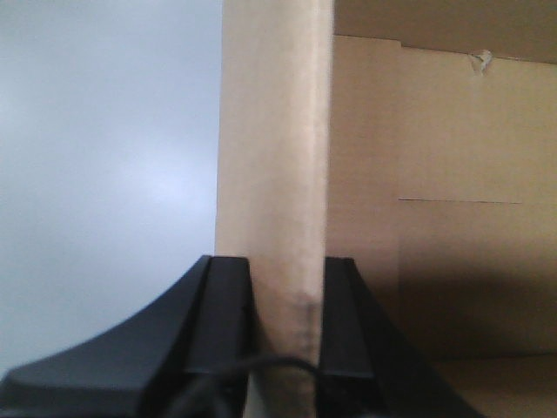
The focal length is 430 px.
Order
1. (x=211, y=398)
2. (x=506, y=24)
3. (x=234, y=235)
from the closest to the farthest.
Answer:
(x=211, y=398), (x=234, y=235), (x=506, y=24)

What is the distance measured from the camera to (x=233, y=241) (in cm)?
14.4

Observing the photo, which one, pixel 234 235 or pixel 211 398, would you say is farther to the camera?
pixel 234 235

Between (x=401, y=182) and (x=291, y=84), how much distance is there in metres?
0.267

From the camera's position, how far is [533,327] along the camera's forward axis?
1.126 ft

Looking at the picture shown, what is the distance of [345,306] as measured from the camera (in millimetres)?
88

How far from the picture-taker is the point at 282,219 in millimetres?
89

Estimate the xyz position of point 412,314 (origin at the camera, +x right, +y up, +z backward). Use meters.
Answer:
(0.108, -0.094, -0.323)

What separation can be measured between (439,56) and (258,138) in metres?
0.296

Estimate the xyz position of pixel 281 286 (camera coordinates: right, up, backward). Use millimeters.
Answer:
(3, -20, -86)

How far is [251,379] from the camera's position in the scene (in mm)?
104

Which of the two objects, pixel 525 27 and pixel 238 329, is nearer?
pixel 238 329

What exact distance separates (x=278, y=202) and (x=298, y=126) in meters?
0.018

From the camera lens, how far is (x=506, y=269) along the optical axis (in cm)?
34.4

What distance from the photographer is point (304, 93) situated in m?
0.084

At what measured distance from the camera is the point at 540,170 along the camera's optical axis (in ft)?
1.188

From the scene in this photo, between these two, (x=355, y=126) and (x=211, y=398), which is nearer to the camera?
(x=211, y=398)

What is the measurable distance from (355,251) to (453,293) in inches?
3.36

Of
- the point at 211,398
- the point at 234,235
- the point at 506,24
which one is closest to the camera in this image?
the point at 211,398

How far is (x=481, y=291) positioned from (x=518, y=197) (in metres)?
0.084

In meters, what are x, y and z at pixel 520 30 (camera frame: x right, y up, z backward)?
(0.186, 0.117, -0.317)

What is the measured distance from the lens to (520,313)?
1.119 ft

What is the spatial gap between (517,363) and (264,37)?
0.333 metres
